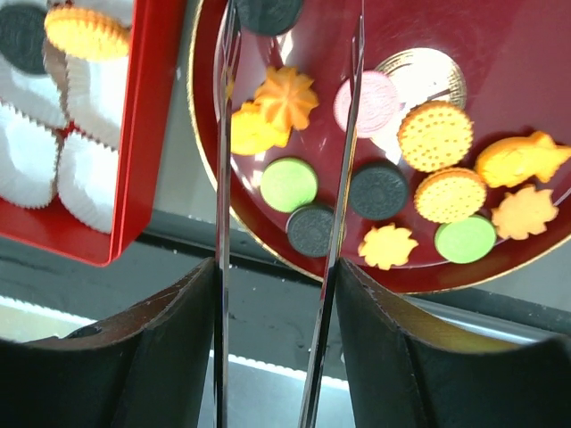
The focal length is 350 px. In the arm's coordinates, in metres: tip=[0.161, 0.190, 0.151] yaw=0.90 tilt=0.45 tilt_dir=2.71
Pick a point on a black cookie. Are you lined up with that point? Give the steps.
Black cookie: pixel (379, 186)
Spot straight below the gripper: (299, 172)
Gap right in the image ≈ 0.060 m
Gap up in the image ≈ -0.007 m
Image right, in the arm's axes = (cos(yaw), sin(yaw)) = (cos(0.90), sin(0.90)) = (0.622, 0.783)
Image up, in the arm's axes = (-sin(yaw), cos(yaw)) = (-0.783, 0.622)
Move = gap right · image right + gap up · image up = 0.060 · (0.622, 0.783) + (-0.007) · (-0.783, 0.622) = (0.043, 0.043) m
Goal = tip + move = (0.161, 0.190) + (0.043, 0.043) = (0.204, 0.233) m
Length of the move = √(0.043² + 0.043²) = 0.061 m
Lined up (within 0.02 m)? 0.061 ≥ 0.02, so no
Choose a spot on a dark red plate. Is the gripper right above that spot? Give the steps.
Dark red plate: pixel (508, 46)
Spot straight below the gripper: (299, 172)
Gap right in the image ≈ 0.132 m
Gap up in the image ≈ 0.088 m
Image right, in the arm's axes = (cos(yaw), sin(yaw)) = (cos(0.90), sin(0.90)) = (0.622, 0.783)
Image up, in the arm's axes = (-sin(yaw), cos(yaw)) = (-0.783, 0.622)
Move = gap right · image right + gap up · image up = 0.132 · (0.622, 0.783) + 0.088 · (-0.783, 0.622) = (0.013, 0.158) m
Goal = tip + move = (0.161, 0.190) + (0.013, 0.158) = (0.174, 0.348) m
Length of the move = √(0.013² + 0.158²) = 0.159 m
Lined up (within 0.02 m)? 0.159 ≥ 0.02, so no
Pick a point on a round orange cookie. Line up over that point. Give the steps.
Round orange cookie: pixel (434, 133)
Spot straight below the gripper: (299, 172)
Gap right in the image ≈ 0.093 m
Gap up in the image ≈ 0.034 m
Image right, in the arm's axes = (cos(yaw), sin(yaw)) = (cos(0.90), sin(0.90)) = (0.622, 0.783)
Image up, in the arm's axes = (-sin(yaw), cos(yaw)) = (-0.783, 0.622)
Move = gap right · image right + gap up · image up = 0.093 · (0.622, 0.783) + 0.034 · (-0.783, 0.622) = (0.031, 0.094) m
Goal = tip + move = (0.161, 0.190) + (0.031, 0.094) = (0.192, 0.284) m
Length of the move = √(0.031² + 0.094²) = 0.099 m
Lined up before the move (within 0.02 m)? 0.099 ≥ 0.02, so no
